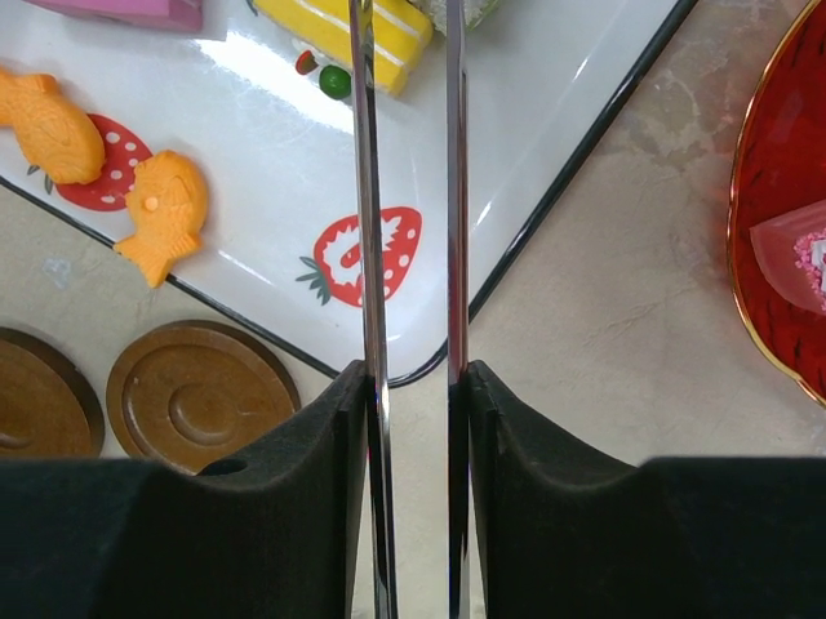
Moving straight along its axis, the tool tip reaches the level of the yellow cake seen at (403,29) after 129 mm.
